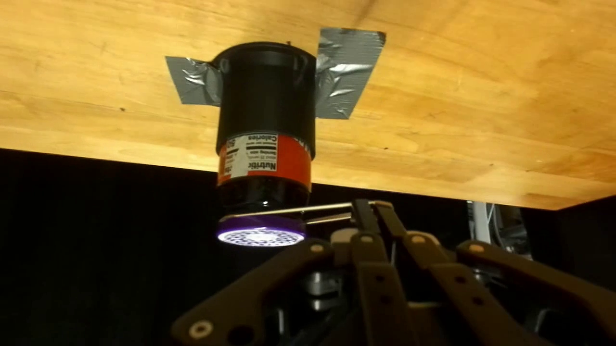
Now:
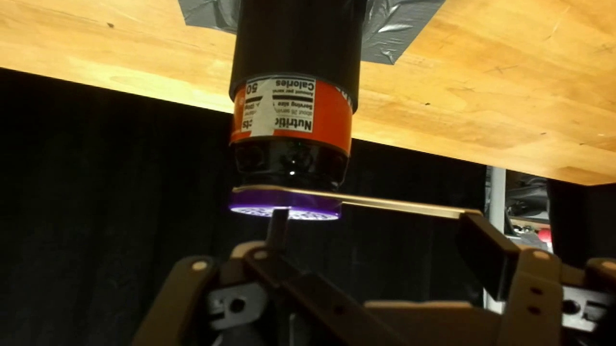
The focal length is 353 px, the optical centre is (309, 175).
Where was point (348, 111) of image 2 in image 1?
[305, 155]
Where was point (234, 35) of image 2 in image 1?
[218, 108]
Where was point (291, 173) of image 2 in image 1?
[265, 203]
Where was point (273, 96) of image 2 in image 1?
[246, 147]
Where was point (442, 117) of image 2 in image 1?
[402, 159]
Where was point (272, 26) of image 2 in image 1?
[243, 99]
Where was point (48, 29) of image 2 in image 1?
[72, 116]
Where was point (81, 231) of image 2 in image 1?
[88, 297]
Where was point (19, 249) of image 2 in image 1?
[29, 319]
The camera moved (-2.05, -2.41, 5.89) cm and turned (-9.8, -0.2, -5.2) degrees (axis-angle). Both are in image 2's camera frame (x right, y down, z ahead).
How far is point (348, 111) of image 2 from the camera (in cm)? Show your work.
In image 1: (305, 155)
Lens distortion: small
Without the rotation = (305, 155) rotated by (9.8, 0.2, 5.2) degrees = (311, 93)
Disparity in x = 311 - 348 = -37 px
Pixels from centre = 311 - 309 = 2 px
Depth = (focal length * move right - pixels from centre * move ahead) / disparity = (353 * (-2.05) - 2 * 5.89) / (-37) = (-723.65 - 11.78) / (-37) = -735.43 / (-37) = 19.9 cm
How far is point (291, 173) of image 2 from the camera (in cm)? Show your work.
In image 1: (265, 203)
Lens distortion: small
Without the rotation = (265, 203) rotated by (9.8, 0.2, 5.2) degrees = (267, 138)
Disparity in y = 138 - 173 = -35 px
Pixels from centre = 138 - 175 = -37 px
Depth = (focal length * move down - pixels from centre * move ahead) / disparity = (353 * (-2.41) - (-37) * 5.89) / (-35) = (-850.73 - (-217.93)) / (-35) = -632.8 / (-35) = 18.1 cm
